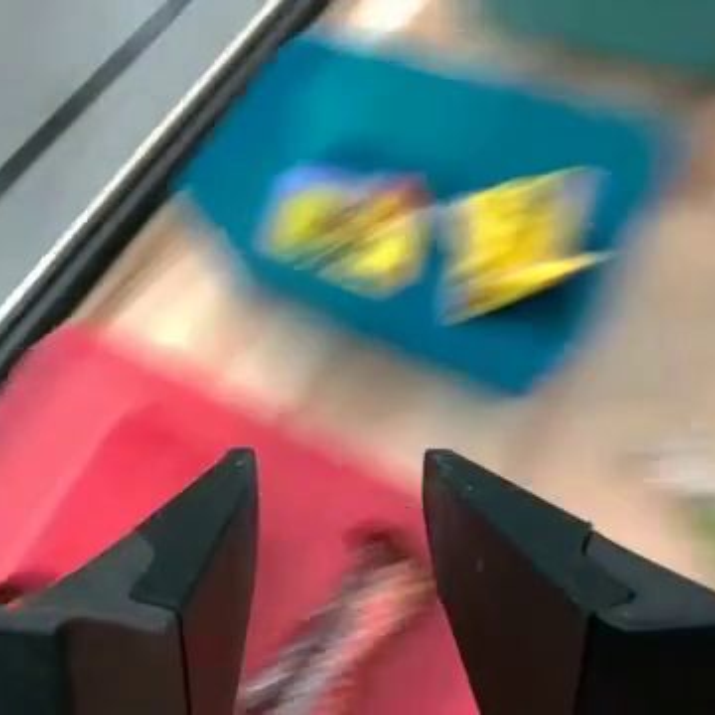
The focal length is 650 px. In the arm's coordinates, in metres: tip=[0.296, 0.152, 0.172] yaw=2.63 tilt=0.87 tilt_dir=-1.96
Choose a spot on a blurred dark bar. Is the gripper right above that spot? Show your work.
Blurred dark bar: at (336, 616)
Spot straight below the gripper: (370, 609)
Gap right in the picture ≈ -0.013 m
Gap up in the picture ≈ -0.002 m
Picture right, in the arm's axes = (cos(yaw), sin(yaw)) = (cos(2.63), sin(2.63)) = (-0.872, 0.490)
Picture up, in the arm's axes = (-sin(yaw), cos(yaw)) = (-0.490, -0.872)
Move = gap right × picture right + gap up × picture up = -0.013 × (-0.872, 0.490) + (-0.002) × (-0.490, -0.872) = (0.012, -0.005) m
New position = tip + move = (0.296, 0.152) + (0.012, -0.005) = (0.308, 0.147) m
Length of the move = √(0.012² + (-0.005)²) = 0.013 m
Lined up (within 0.02 m)? 0.013 < 0.02, so yes
